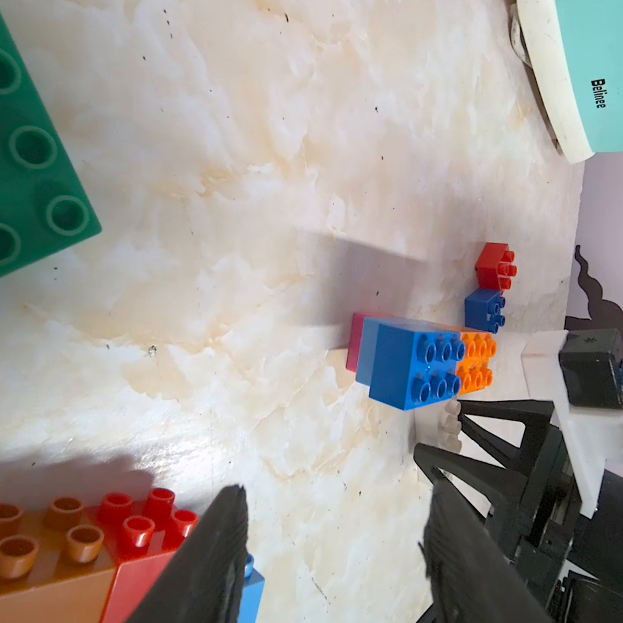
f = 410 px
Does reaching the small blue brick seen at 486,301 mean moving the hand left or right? With respect to the fingers, the small blue brick seen at 486,301 is located on the right.
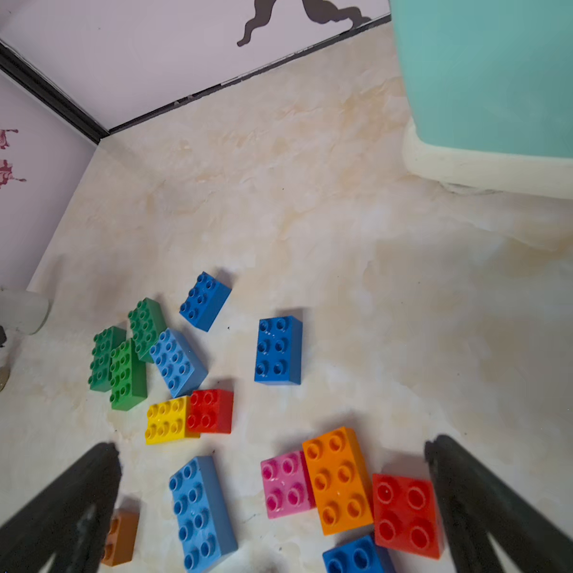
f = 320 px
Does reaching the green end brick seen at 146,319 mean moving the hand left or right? With respect to the fingers, the green end brick seen at 146,319 is located on the left.
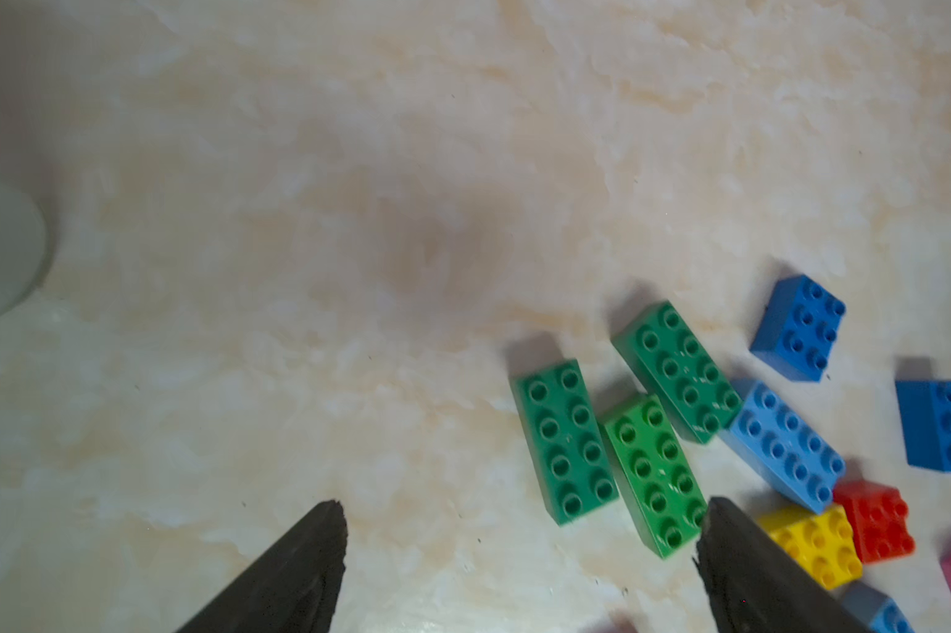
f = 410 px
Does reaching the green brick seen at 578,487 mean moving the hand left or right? With respect to the fingers, the green brick seen at 578,487 is located on the right.
